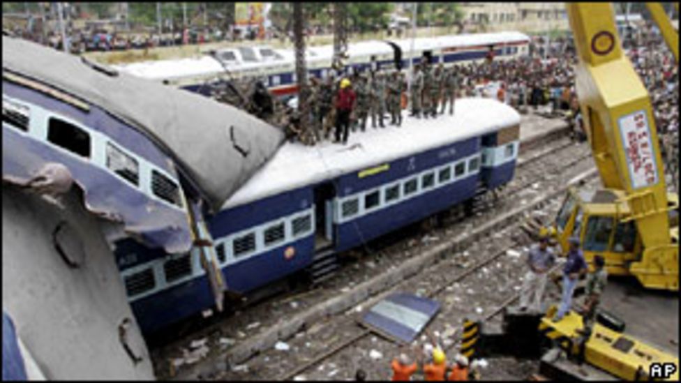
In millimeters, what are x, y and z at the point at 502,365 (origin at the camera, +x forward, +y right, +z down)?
(9195, 2715, 2907)

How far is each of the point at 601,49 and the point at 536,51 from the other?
3831cm

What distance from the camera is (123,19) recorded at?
198 ft

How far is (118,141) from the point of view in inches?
286

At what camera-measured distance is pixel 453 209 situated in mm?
14992

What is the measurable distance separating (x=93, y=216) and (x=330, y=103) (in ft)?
22.2

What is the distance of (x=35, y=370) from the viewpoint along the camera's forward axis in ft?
14.4

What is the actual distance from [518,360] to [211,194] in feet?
19.0

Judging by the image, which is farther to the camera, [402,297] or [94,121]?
[402,297]

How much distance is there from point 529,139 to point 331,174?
14843mm

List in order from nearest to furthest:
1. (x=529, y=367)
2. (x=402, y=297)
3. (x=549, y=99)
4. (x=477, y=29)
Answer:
(x=529, y=367) < (x=402, y=297) < (x=549, y=99) < (x=477, y=29)

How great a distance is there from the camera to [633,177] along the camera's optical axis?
958 cm

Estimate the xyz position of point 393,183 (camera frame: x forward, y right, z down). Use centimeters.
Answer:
(1210, 118, -18)

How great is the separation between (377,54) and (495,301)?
68.6 feet

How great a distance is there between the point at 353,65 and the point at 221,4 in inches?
1143

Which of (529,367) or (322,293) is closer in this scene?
(529,367)

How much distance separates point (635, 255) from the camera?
10859mm

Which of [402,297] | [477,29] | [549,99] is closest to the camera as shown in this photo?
[402,297]

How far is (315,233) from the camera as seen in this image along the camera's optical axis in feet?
36.5

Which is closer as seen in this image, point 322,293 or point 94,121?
point 94,121

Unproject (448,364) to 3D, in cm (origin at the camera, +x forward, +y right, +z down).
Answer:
(914, 180, 288)

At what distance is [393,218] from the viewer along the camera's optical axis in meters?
12.5

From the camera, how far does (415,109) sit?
47.6 ft
